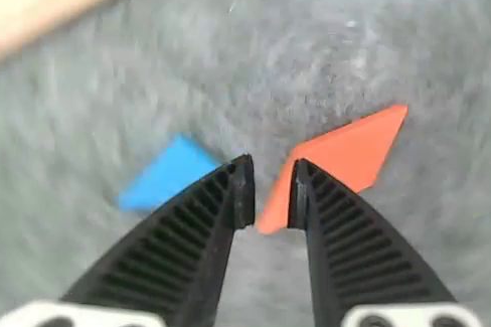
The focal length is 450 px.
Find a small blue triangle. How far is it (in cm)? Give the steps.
Position in the image: (184, 162)
Edge pixels: (141, 209), (201, 147)
Apparent size = sqrt((201 - 141)^2 + (209 - 147)^2) = 86 px
Actual size: about 3.2 cm
Depth = focal length * actual size / apparent size = 450 * 3.2 / 86 = 16.7 cm
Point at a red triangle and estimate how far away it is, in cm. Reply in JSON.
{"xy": [350, 152], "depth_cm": 17.7}
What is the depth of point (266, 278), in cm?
18.4
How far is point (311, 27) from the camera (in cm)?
17.4
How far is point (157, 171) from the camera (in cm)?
16.3
